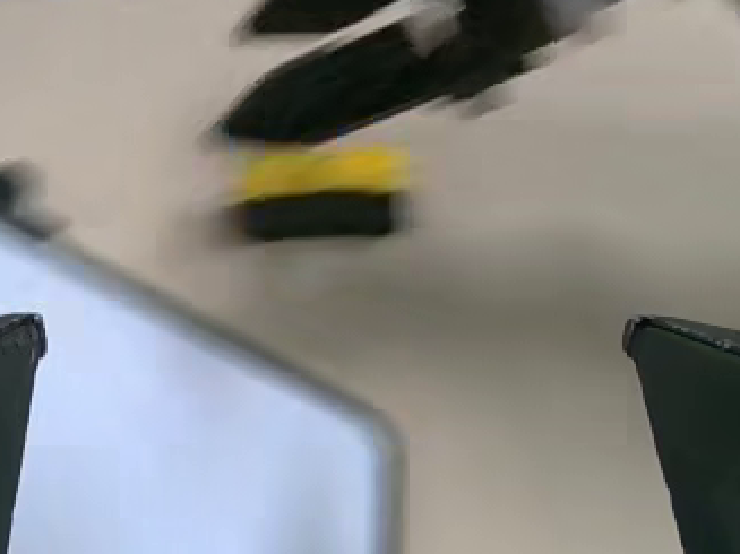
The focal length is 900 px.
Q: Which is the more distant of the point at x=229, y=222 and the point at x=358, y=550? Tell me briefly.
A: The point at x=229, y=222, by depth.
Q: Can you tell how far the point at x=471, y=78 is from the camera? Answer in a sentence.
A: It's 0.271m away.
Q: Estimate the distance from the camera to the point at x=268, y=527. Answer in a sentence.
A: I'd say 0.241m.
